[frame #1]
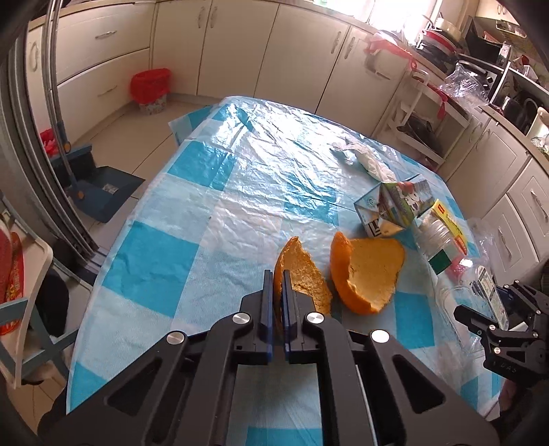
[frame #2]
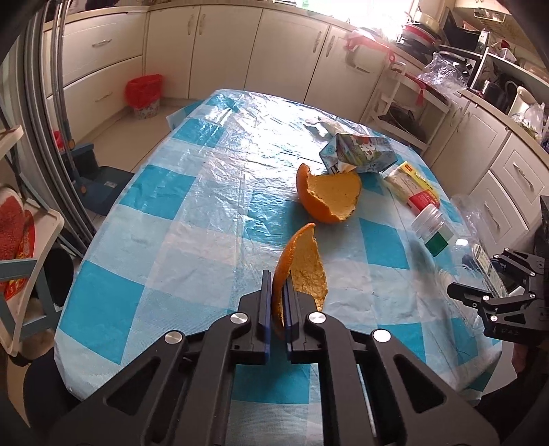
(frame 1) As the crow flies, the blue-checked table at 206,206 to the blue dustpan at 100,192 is 25.4 inches.
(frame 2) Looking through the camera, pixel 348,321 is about 5.2 inches away.
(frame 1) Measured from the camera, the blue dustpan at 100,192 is 20.8 inches away.
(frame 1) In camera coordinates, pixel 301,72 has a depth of 35.5 inches.
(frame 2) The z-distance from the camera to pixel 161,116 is 41.8 inches.
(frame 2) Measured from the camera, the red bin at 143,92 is 34.6 inches away.
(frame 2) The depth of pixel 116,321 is 3.6 inches.
